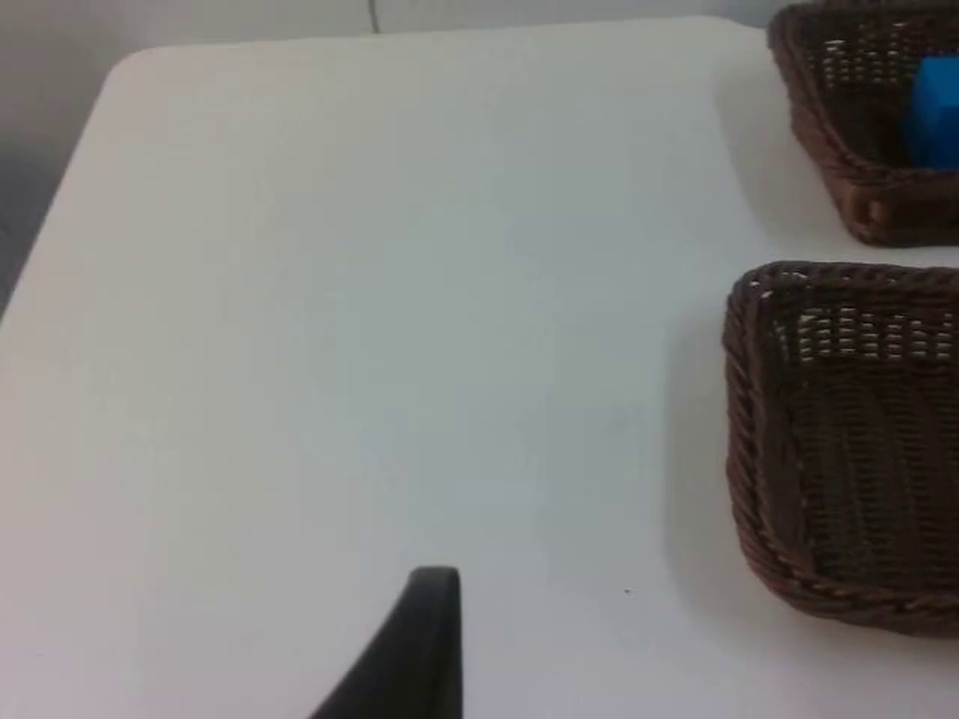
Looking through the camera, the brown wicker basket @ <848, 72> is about 63 cm away.
